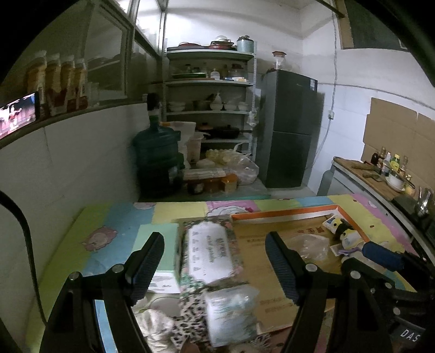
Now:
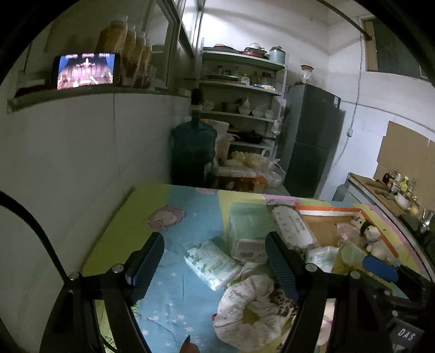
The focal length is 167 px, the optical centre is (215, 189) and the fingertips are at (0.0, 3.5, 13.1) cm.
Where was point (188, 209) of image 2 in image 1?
[120, 229]
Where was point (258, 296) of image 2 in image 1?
[152, 334]
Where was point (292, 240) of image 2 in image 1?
[198, 273]
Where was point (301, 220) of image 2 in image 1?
[227, 240]
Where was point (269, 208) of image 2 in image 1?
[186, 227]
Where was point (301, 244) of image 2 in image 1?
[209, 279]
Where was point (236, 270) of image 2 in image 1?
[145, 299]
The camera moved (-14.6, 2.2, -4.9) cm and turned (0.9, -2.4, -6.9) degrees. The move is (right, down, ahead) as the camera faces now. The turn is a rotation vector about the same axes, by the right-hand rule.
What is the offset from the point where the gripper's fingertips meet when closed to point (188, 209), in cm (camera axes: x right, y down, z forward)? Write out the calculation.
Match in image 1: (120, 229)
Lens distortion: too large to triangulate
Estimated depth ≈ 37.5 cm
Right of the camera ≈ -6.3 cm
Down from the camera ≈ 4.6 cm
Offset = (right, down, depth) - fingertips = (-6.3, 4.6, 37.5) - (0.0, 3.5, 13.1) = (-6.3, 1.1, 24.4) cm
Between the fingers? no
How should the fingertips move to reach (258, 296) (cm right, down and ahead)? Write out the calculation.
Match in image 1: (152, 334)
Lens distortion: too large to triangulate
Estimated depth ≈ 18.0 cm
Right of the camera ≈ 5.6 cm
Down from the camera ≈ 14.0 cm
Offset = (right, down, depth) - fingertips = (5.6, 14.0, 18.0) - (0.0, 3.5, 13.1) = (5.6, 10.5, 4.9) cm
Between the fingers? no
